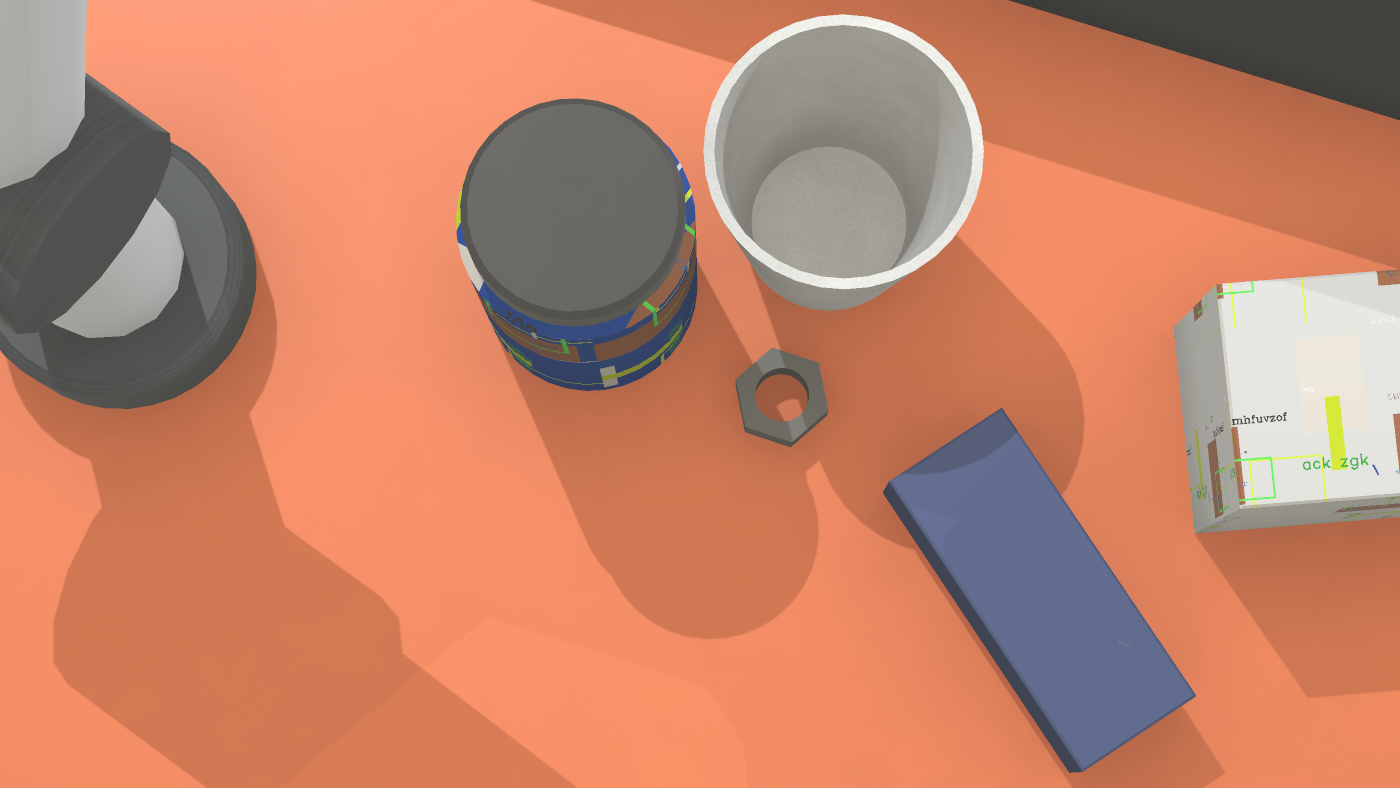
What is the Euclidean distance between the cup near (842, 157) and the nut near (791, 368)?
7.0 cm
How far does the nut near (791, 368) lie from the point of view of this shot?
90.4 cm
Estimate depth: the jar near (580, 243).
79.3 cm
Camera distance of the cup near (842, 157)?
92.2 cm
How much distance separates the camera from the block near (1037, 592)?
87.3 cm
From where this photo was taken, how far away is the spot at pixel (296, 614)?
90.8 cm
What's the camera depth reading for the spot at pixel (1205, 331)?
86.3 cm
